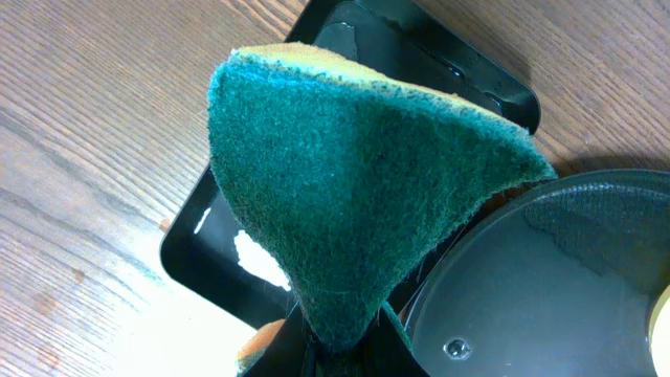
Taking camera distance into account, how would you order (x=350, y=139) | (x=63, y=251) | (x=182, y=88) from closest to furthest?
(x=350, y=139) < (x=182, y=88) < (x=63, y=251)

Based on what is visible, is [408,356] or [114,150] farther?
[114,150]

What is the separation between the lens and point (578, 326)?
1.027 ft

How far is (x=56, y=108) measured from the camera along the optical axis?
11.31 inches

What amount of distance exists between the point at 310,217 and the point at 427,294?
0.881 feet

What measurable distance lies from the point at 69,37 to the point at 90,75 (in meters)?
0.034

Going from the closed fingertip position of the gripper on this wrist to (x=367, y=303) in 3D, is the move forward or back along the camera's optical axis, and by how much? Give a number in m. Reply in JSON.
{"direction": "back", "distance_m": 0.027}

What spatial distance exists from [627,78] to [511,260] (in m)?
0.182

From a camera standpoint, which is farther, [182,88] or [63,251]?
[63,251]

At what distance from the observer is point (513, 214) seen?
0.296m

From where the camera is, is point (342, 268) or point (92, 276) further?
point (92, 276)

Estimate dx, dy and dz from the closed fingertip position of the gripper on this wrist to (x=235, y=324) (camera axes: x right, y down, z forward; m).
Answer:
(-0.096, 0.093, 0.224)

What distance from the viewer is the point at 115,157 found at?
0.294 m

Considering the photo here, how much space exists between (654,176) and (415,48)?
0.229m

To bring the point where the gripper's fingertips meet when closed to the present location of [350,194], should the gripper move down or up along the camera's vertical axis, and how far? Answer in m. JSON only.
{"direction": "up", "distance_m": 0.033}

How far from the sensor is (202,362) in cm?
32.6

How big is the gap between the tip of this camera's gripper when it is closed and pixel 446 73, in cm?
24.5

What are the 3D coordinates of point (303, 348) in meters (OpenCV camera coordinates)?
(-0.007, 0.030, 0.064)

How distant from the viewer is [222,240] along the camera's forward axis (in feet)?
0.999

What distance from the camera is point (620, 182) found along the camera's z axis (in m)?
0.290

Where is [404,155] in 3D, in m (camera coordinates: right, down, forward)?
(0.012, -0.006, 0.061)

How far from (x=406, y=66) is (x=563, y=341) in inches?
11.48

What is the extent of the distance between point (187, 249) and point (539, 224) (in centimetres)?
31.0

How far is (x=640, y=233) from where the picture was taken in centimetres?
30.0

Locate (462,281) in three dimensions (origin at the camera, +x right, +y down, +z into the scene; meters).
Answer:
(0.112, 0.083, 0.305)

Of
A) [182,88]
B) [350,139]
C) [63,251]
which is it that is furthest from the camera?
[63,251]

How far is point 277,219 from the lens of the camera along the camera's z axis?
6.6 centimetres
